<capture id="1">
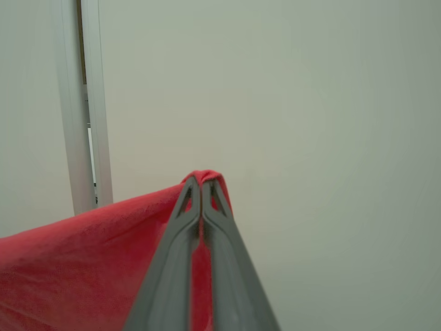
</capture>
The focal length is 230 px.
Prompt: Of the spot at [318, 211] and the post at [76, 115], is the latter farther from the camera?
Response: No

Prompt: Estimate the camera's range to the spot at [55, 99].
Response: Around 374 mm

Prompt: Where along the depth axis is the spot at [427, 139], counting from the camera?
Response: Around 448 mm

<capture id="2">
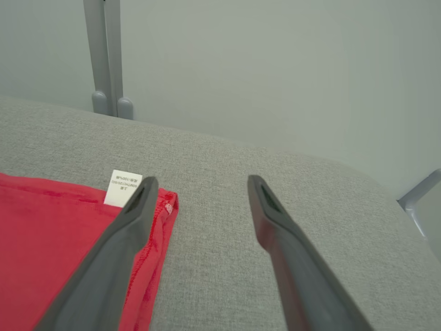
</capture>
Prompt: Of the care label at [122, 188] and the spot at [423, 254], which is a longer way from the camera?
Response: The spot at [423, 254]

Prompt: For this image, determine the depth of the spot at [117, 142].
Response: Around 263 mm

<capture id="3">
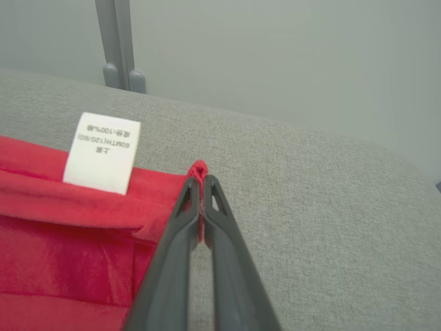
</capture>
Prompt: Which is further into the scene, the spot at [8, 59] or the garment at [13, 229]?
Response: The spot at [8, 59]

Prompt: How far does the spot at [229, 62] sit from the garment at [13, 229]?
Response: Around 488 mm

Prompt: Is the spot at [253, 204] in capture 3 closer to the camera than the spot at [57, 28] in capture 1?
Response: Yes

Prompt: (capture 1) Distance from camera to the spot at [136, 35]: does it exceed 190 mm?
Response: Yes

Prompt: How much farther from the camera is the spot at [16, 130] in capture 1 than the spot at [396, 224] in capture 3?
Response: 145 mm

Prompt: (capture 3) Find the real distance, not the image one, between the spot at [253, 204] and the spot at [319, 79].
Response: Around 433 mm

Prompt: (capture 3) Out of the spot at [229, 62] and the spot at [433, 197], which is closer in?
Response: The spot at [433, 197]

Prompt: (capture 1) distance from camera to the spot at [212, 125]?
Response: Around 404 mm

